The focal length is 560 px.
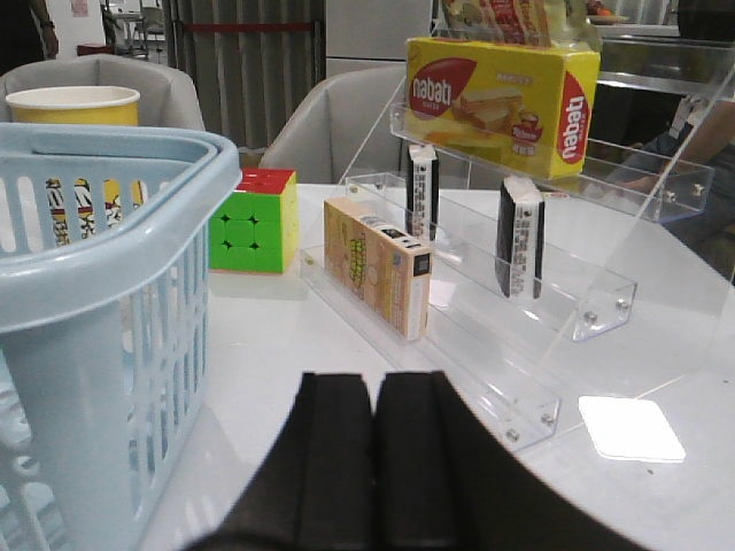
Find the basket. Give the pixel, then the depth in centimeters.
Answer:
[103,287], 19.7 centimeters

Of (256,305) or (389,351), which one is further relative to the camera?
(256,305)

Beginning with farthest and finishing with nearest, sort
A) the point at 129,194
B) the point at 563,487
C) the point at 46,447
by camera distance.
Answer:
the point at 129,194
the point at 563,487
the point at 46,447

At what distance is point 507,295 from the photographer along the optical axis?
1.345 ft

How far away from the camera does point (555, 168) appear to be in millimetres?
433

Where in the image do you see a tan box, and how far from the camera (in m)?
(377,265), 0.501 m

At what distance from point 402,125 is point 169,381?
36.7 centimetres

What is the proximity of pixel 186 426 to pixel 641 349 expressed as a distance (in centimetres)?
38.0

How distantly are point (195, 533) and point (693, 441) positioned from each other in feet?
1.079

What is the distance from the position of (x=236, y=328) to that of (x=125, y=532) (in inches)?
9.53

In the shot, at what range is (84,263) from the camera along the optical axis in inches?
7.52

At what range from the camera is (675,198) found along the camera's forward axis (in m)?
0.363

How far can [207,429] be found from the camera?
0.390m

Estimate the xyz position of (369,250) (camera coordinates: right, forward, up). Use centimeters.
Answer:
(0.5, 50.8, 1.0)

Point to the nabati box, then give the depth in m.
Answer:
(498, 96), 0.456 m

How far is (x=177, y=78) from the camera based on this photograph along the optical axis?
1.061 m

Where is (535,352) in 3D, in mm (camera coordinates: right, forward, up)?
(148, 487, -78)

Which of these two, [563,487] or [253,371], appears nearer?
[563,487]

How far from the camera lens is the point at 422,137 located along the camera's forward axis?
0.555 metres

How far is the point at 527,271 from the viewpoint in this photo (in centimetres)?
39.9
